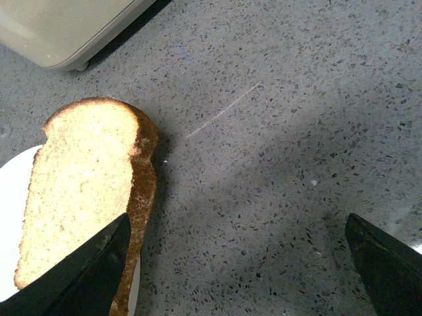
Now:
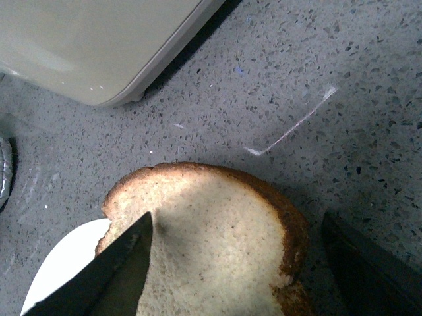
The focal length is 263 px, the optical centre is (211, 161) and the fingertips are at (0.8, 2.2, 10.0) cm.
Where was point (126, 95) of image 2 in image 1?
[72, 63]
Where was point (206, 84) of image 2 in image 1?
[130, 63]
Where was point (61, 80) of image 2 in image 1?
[24, 44]
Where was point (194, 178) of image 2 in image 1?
[101, 105]
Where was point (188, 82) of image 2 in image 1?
[119, 60]
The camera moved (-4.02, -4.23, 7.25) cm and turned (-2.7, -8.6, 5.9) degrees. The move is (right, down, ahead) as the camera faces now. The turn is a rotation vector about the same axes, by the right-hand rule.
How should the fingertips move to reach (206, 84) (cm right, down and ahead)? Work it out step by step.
Same point in image 1: (130, 63)
Lens distortion: small
With the camera's turn undone = (130, 63) rotated by (2.7, 8.6, -5.9) degrees = (161, 59)
Shift in x = 161 - 206 = -45 px
Pixels from centre = 161 - 211 = -50 px
Depth = (focal length · move right - pixels from centre · move ahead) / shift = (263 · (-4.02) - (-50) · 7.25) / (-45) = (-1057.26 - (-362.5)) / (-45) = -694.76 / (-45) = 15.4 cm
Right of the camera = (x - centre x) · depth / focal length = (206 - 211) · 15.4 / 263 = -0.3 cm
Down from the camera = (y - centre y) · depth / focal length = (84 - 161) · 15.4 / 263 = -4.5 cm
From the fingertips = (right, down, depth) - fingertips = (-0.3, -4.5, 15.4) - (0.8, 2.2, 10.0) = (-1.1, -6.7, 5.4) cm
Is that point where the fingertips would close? no
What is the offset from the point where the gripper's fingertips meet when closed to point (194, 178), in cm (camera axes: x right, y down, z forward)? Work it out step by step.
Same point in image 1: (101, 105)
Lens distortion: small
With the camera's turn undone = (101, 105) rotated by (2.7, 8.6, -5.9) degrees = (139, 104)
Shift in y = 104 - 178 = -74 px
Pixels from centre = 104 - 161 = -57 px
Depth = (focal length · move down - pixels from centre · move ahead) / shift = (263 · (-4.23) - (-57) · 7.25) / (-74) = (-1112.49 - (-413.25)) / (-74) = -699.24 / (-74) = 9.4 cm
Right of the camera = (x - centre x) · depth / focal length = (194 - 211) · 9.4 / 263 = -0.6 cm
Down from the camera = (y - centre y) · depth / focal length = (178 - 161) · 9.4 / 263 = 0.6 cm
From the fingertips = (right, down, depth) - fingertips = (-0.6, 0.6, 9.4) - (0.8, 2.2, 10.0) = (-1.4, -1.6, -0.6) cm
Is that point where the fingertips would close? maybe
